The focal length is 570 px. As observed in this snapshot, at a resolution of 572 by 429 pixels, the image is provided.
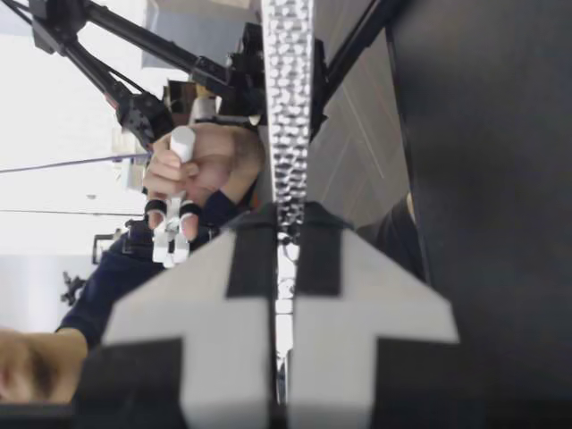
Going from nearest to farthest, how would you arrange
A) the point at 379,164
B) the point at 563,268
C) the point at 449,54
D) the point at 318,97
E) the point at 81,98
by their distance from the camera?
the point at 563,268 → the point at 449,54 → the point at 318,97 → the point at 379,164 → the point at 81,98

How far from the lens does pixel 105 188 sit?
4157mm

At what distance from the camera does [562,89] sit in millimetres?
373

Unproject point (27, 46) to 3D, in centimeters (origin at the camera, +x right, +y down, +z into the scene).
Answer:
(-184.7, -127.3, 410.3)

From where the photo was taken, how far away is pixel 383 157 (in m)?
2.05

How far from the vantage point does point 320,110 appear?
0.75 metres

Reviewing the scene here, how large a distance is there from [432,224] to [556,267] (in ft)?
0.51

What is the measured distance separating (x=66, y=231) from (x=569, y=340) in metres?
4.14

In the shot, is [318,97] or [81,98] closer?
[318,97]

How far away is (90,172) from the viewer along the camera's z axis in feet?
13.54

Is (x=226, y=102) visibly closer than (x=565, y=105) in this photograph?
No

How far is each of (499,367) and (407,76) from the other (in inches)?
11.68

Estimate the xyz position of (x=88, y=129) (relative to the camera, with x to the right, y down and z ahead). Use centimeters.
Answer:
(-144.3, -69.8, 423.1)

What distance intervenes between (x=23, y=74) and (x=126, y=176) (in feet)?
3.39

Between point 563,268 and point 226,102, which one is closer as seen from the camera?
point 563,268

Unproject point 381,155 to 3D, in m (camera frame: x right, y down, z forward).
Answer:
(0.357, -0.244, 2.071)

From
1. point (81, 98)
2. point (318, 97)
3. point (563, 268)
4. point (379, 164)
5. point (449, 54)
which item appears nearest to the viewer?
point (563, 268)

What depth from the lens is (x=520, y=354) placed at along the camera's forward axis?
15.88 inches

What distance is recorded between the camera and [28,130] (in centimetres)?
413.6

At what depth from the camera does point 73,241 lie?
4131 mm

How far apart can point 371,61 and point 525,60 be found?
184.1 centimetres

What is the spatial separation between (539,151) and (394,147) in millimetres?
1607

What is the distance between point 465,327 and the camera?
46.6 centimetres
